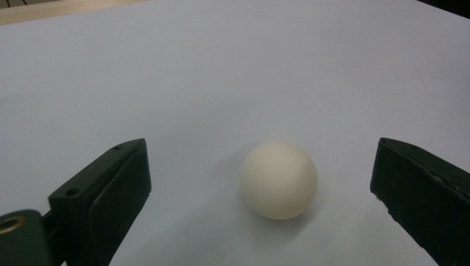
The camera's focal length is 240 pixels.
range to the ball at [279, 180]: 4.4in.
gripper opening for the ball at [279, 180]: 1.5in.
